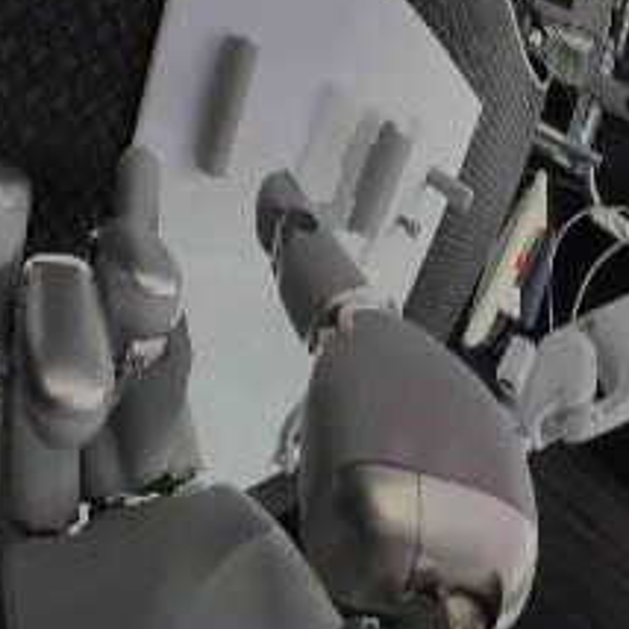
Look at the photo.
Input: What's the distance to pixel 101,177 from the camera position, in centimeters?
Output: about 14.1 centimeters
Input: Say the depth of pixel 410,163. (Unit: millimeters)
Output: about 320 millimeters
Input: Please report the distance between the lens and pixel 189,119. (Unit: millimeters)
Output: about 156 millimeters
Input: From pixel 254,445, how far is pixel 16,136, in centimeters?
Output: about 29.6 centimeters
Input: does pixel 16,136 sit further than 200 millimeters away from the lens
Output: no
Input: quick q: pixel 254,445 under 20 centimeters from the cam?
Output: no
